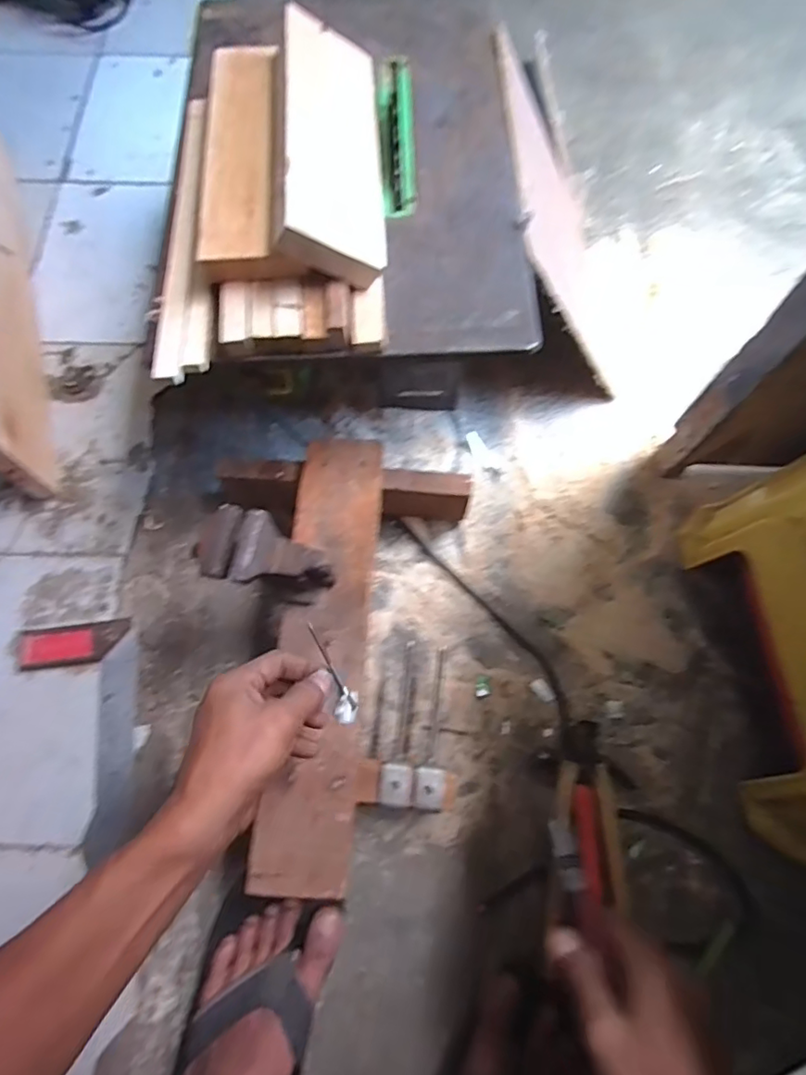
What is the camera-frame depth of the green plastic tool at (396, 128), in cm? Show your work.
Edge pixels: (391, 59), (402, 218)
Physical size across the line of sight ≈ 15.7 cm
Size in the image = √((402 − 391)² + (218 − 59)²) = 159 px
Focal length ≈ 560 px
Depth = focal length × physical size / size in the image = 560 × 15.7 / 159 = 55.3 cm
